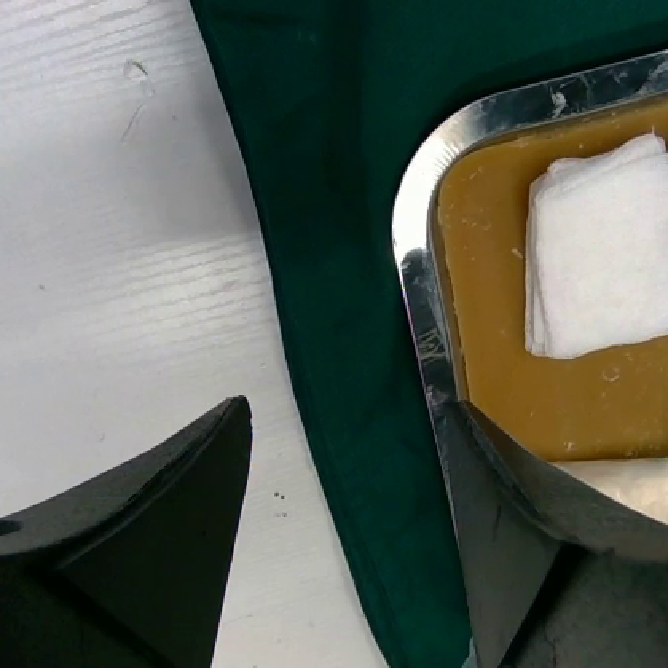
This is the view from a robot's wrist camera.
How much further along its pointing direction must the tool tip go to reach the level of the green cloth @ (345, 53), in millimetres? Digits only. 89
